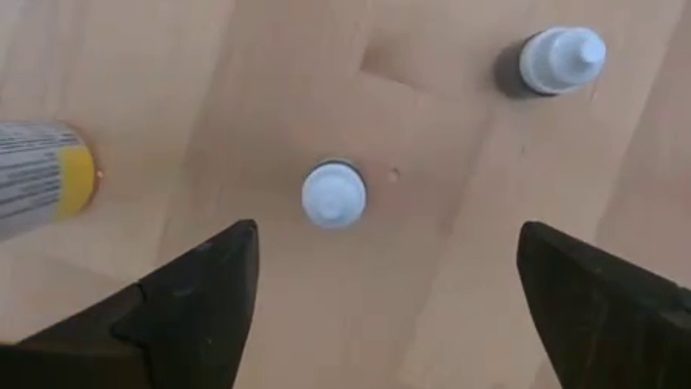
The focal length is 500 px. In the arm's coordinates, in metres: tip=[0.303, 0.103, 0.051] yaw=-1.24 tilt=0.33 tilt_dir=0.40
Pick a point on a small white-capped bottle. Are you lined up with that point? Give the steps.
Small white-capped bottle: at (334, 193)
Going straight down, the gripper lands at: (374, 223)
Error right in the image: about -0.013 m
Error up in the image: about 0.013 m
Image right, in the arm's axes = (cos(yaw), sin(yaw)) = (cos(-1.24), sin(-1.24)) = (0.325, -0.946)
Image up, in the arm's axes = (-sin(yaw), cos(yaw)) = (0.946, 0.325)
Move = error right * image right + error up * image up = -0.013 * (0.325, -0.946) + 0.013 * (0.946, 0.325) = (0.008, 0.017) m
Target = tip + move = (0.303, 0.103) + (0.008, 0.017) = (0.311, 0.120) m
Distance to move = sqrt(0.008^2 + 0.017^2) = 0.019 m
Lined up (within 0.02 m)? 0.019 < 0.02, so yes
